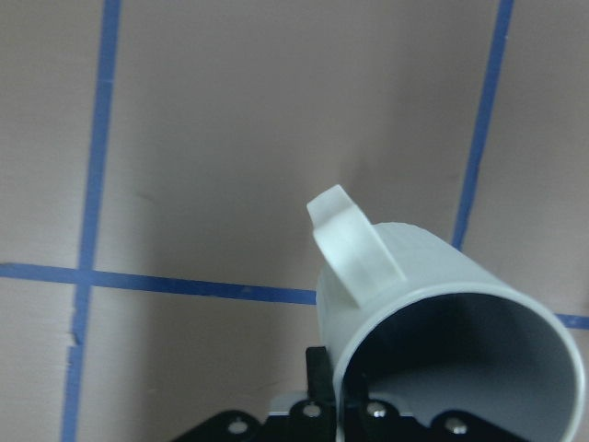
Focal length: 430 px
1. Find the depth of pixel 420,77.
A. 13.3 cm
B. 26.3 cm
B. 26.3 cm
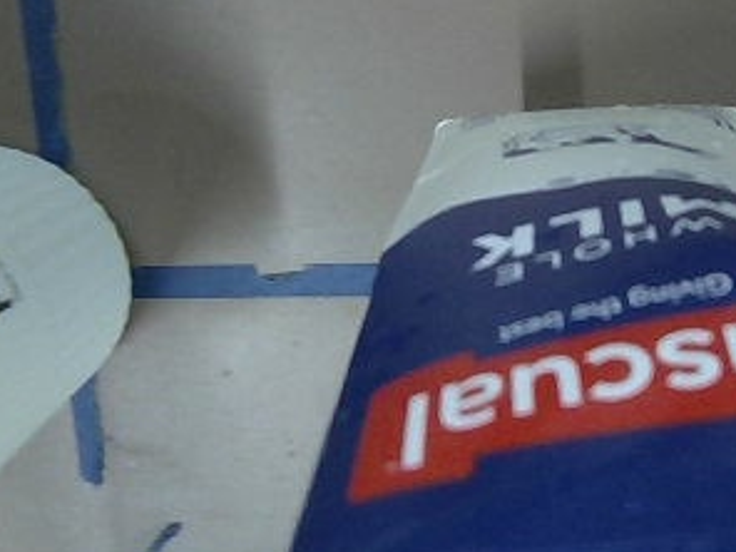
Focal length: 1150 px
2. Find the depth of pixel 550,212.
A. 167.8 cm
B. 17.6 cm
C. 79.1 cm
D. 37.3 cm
B. 17.6 cm
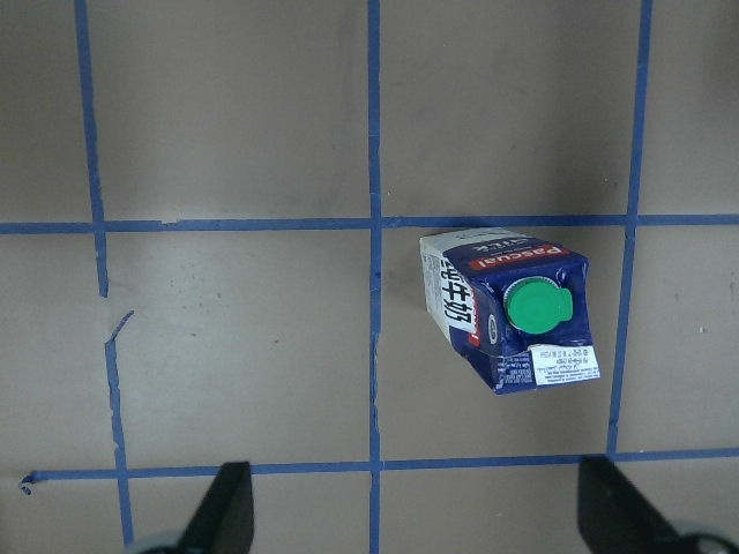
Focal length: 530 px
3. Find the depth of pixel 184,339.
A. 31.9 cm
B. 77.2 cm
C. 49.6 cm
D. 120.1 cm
C. 49.6 cm
